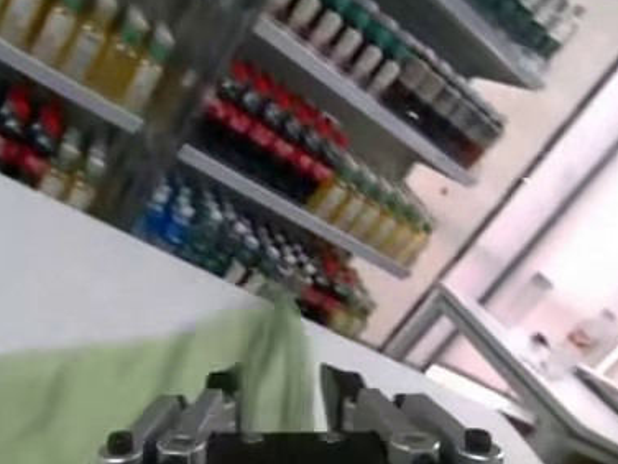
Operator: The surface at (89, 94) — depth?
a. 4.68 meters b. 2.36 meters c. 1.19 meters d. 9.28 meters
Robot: c
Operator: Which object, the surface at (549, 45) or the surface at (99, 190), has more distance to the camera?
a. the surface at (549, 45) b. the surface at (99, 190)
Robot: a
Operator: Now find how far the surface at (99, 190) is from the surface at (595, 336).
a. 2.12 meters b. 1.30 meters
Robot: b
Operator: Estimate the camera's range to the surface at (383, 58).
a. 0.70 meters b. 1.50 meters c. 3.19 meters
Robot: b
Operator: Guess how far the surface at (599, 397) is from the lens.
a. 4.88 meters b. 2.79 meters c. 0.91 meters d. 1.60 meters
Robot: d
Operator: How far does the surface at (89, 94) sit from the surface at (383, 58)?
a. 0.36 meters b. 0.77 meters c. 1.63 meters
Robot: b
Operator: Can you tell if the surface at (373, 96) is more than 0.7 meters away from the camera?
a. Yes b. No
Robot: a
